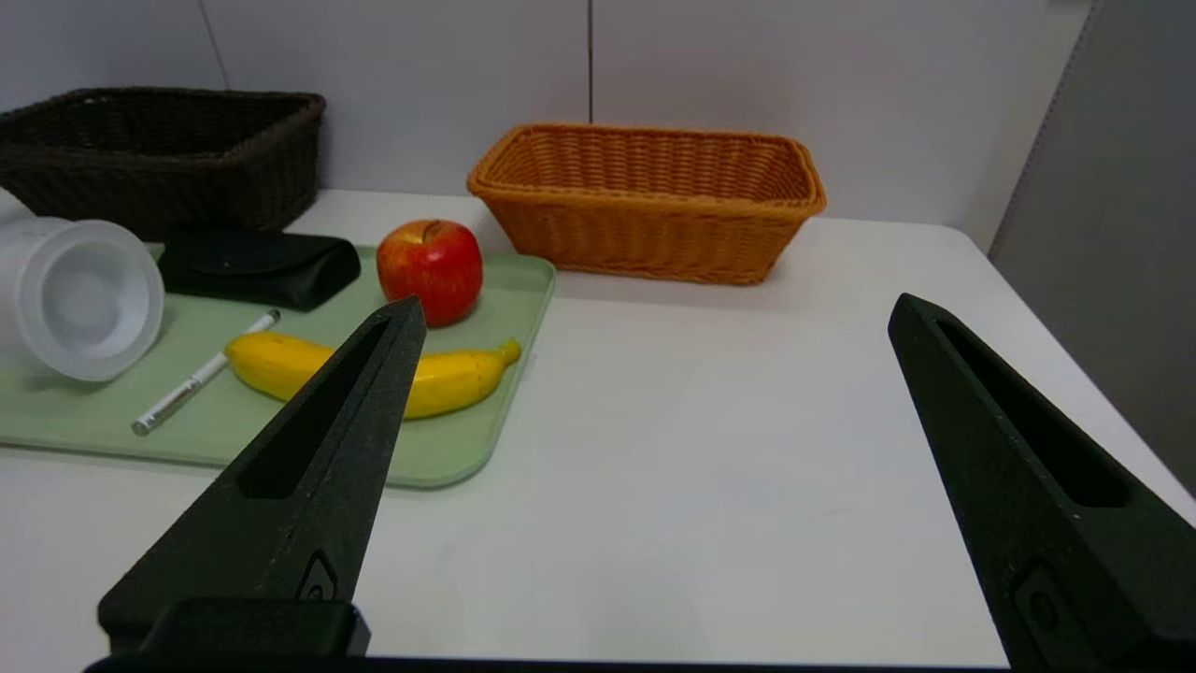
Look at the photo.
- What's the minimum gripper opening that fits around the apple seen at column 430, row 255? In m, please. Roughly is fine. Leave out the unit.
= 0.08
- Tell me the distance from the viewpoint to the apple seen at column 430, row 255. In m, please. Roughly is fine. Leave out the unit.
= 0.43
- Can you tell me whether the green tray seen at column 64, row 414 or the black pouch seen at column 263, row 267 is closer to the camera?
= green tray
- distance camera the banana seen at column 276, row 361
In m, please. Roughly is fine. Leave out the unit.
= 0.38
